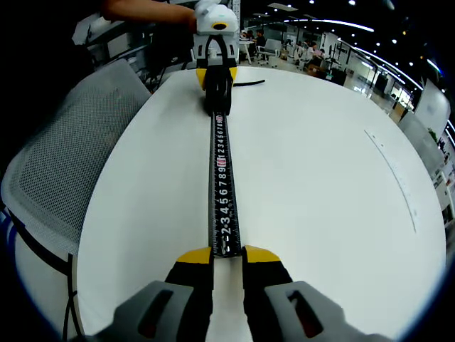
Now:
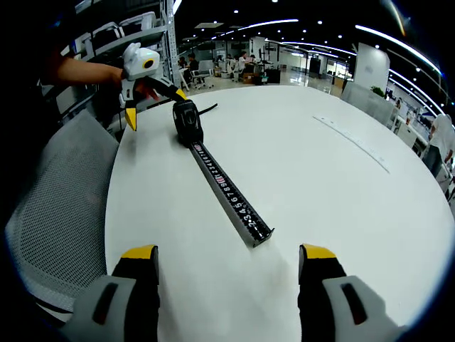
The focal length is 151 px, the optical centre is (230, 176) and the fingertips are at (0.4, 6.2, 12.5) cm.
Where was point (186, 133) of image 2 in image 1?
[212, 100]
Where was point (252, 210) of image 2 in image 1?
[235, 214]
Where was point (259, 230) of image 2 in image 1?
[229, 243]
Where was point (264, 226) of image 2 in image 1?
[237, 242]
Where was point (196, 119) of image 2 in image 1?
[226, 87]
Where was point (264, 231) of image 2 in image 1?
[233, 248]
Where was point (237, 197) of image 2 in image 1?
[227, 191]
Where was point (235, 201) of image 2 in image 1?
[223, 195]
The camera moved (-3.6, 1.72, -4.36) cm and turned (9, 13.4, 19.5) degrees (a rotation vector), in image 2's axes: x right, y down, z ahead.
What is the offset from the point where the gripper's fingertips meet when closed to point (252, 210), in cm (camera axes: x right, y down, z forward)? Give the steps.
Same point in image 1: (235, 214)
Lens distortion: small
Corrected for the turn = (235, 214) rotated by (-9, -13.4, -19.5) degrees = (217, 243)
Parallax in x = 217 - 252 = -35 px
Pixels from centre = 217 - 230 = -13 px
Depth = (focal length · move right - pixels from centre · move ahead) / parallax = (151 · (-3.6) - (-13) · (-4.36)) / (-35) = (-543.6 - 56.68) / (-35) = -600.28 / (-35) = 17.2 cm
Right of the camera ≈ 2.7 cm
Down from the camera ≈ 4.0 cm
From the fingertips = (right, down, depth) - fingertips = (2.7, 4.0, 17.2) - (0.4, 6.2, 12.5) = (2.3, -2.2, 4.7) cm
Is that point where the fingertips would close? no
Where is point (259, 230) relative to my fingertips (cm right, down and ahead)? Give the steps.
Same point in image 1: (229, 243)
Lens distortion: small
Corrected for the turn = (229, 243) rotated by (-9, -13.4, -19.5) degrees = (221, 277)
Parallax in y = 277 - 230 = 47 px
Pixels from centre = 277 - 176 = 101 px
Depth = (focal length · move down - pixels from centre · move ahead) / parallax = (151 · 1.72 - 101 · (-4.36)) / 47 = (259.72 - (-440.36)) / 47 = 700.08 / 47 = 14.9 cm
Right of the camera ≈ 3.1 cm
Down from the camera ≈ 5.7 cm
From the fingertips = (right, down, depth) - fingertips = (3.1, 5.7, 14.9) - (0.4, 6.2, 12.5) = (2.7, -0.5, 2.4) cm
Is that point where the fingertips would close? no
